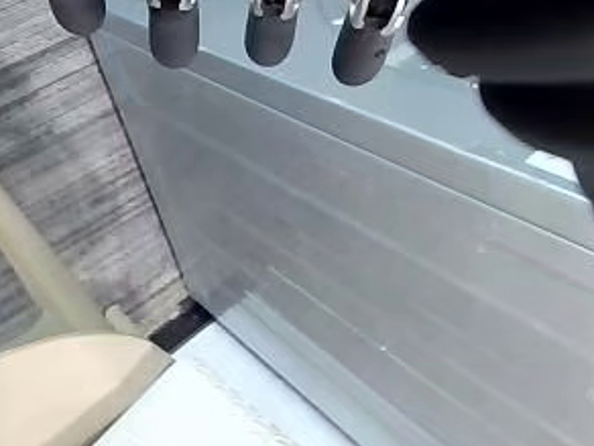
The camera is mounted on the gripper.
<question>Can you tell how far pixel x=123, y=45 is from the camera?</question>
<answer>approx. 650 millimetres</answer>
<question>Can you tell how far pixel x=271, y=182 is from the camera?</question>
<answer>approx. 584 millimetres</answer>
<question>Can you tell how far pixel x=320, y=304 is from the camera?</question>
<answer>approx. 670 millimetres</answer>
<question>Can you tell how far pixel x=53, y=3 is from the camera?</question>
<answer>approx. 152 millimetres</answer>
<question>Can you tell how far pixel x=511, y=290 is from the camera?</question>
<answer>approx. 430 millimetres</answer>
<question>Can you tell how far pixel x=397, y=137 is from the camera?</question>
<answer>approx. 423 millimetres</answer>
